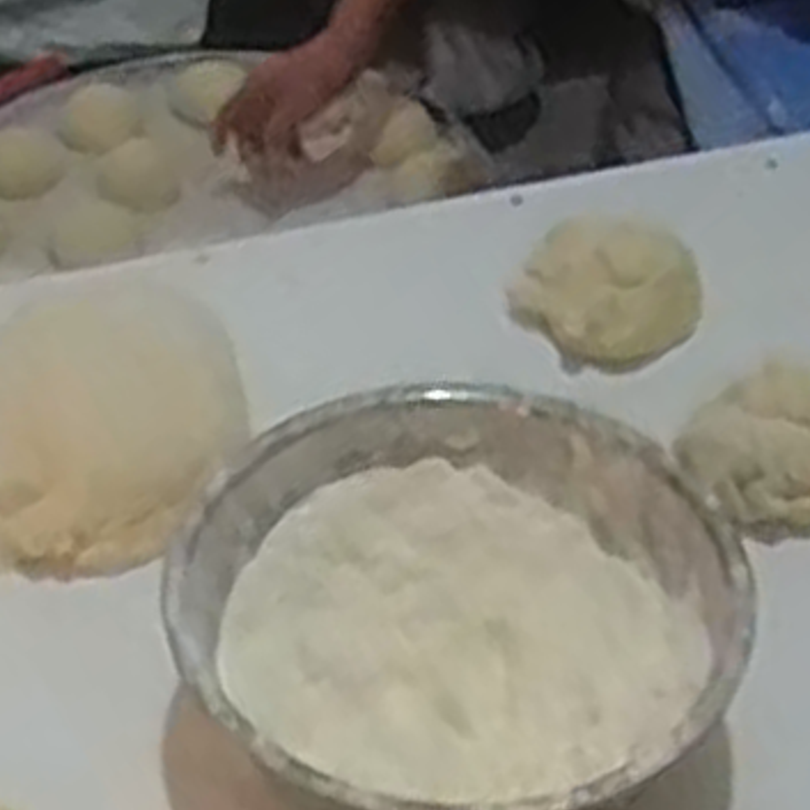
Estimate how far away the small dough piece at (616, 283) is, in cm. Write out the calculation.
Endpoints: (506, 293), (703, 293)
Actual span ≈ 9.5 cm
Span in pixels = 703 - 506 = 197 px
Focal length ≈ 1770 px
Distance from the camera = focal length × actual span / span in pixels = 1770 × 9.5 / 197 = 85.4 cm
